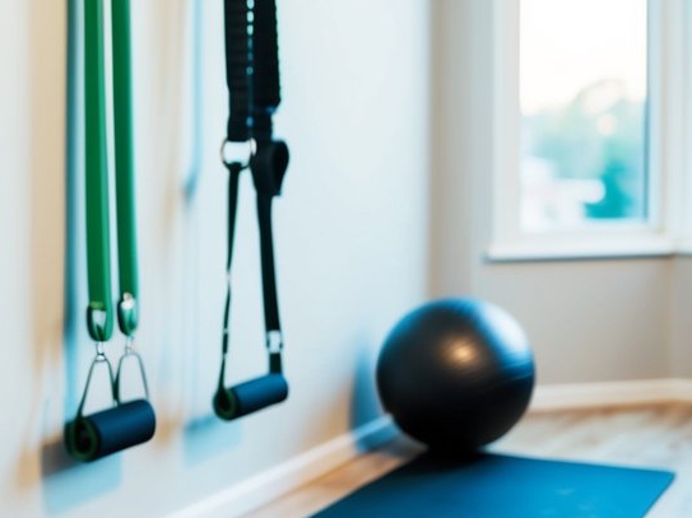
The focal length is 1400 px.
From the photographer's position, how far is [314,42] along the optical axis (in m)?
3.63

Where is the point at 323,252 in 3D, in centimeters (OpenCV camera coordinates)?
(-6, -2, 374)

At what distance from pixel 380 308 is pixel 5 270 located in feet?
5.72

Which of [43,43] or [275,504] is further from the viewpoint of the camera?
[275,504]

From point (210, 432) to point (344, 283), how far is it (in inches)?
30.3

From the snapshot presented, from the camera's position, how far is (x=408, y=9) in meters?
4.23

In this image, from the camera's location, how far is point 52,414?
2.68 meters

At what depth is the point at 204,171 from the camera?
319 cm

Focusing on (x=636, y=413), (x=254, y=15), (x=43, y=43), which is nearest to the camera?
(x=43, y=43)

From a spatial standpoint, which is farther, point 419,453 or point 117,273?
point 419,453

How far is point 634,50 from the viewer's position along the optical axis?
15.6 ft

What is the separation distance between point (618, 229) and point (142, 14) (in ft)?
7.70

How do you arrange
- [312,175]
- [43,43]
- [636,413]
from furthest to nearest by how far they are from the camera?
[636,413] → [312,175] → [43,43]

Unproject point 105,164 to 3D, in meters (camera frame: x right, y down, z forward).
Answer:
(-0.46, -0.18, 2.63)

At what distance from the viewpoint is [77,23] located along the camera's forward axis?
2660 millimetres

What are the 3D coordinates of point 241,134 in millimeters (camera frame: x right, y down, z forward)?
(-232, -277, 3082)

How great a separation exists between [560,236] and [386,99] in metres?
0.93

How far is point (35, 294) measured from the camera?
2610mm

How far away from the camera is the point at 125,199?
8.79 ft

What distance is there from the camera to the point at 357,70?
3886mm

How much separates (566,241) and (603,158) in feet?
1.06

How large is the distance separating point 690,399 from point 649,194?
2.31 feet
